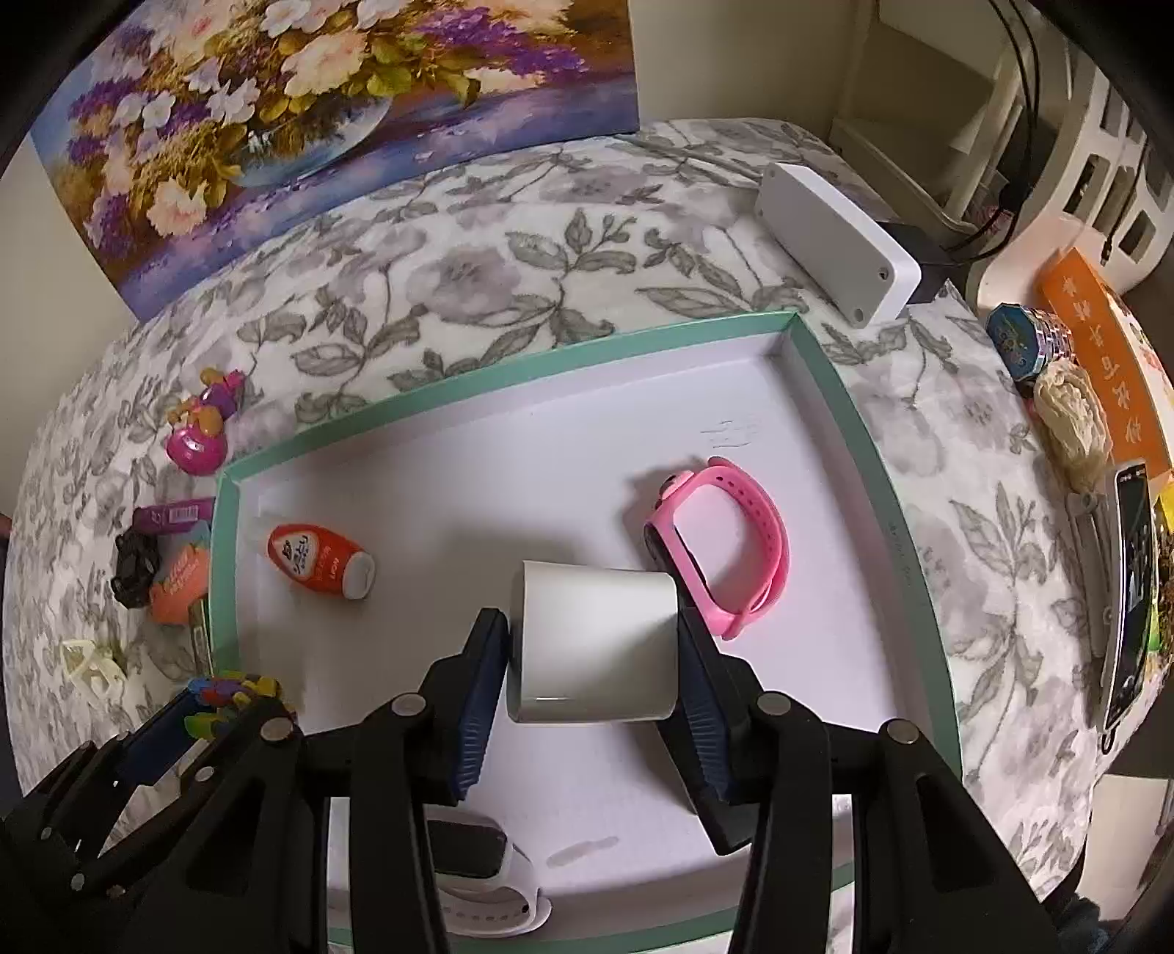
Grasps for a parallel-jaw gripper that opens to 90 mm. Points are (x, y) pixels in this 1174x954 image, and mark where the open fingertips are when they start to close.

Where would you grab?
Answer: [[310, 613], [344, 511]]

